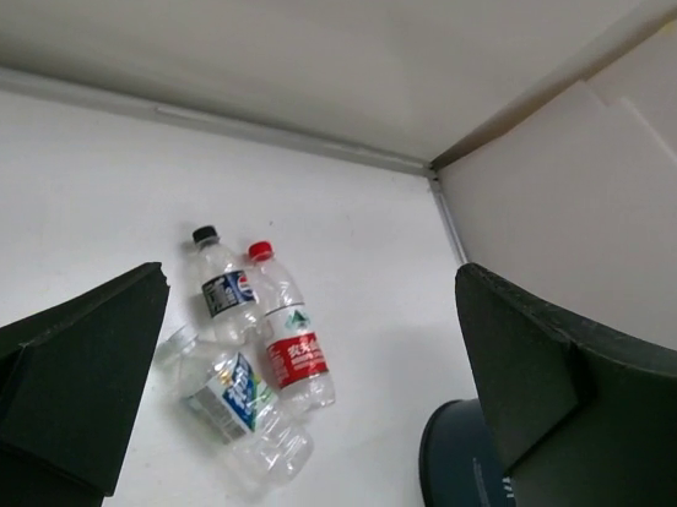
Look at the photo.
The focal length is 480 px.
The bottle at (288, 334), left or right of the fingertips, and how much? left by 4.1 cm
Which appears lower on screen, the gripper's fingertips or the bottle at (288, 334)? the bottle at (288, 334)
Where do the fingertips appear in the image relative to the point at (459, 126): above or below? below
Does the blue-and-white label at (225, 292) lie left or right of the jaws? left
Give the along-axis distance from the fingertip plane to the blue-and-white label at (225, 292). 20.4 cm
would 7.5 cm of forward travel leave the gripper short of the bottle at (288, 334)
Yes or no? yes
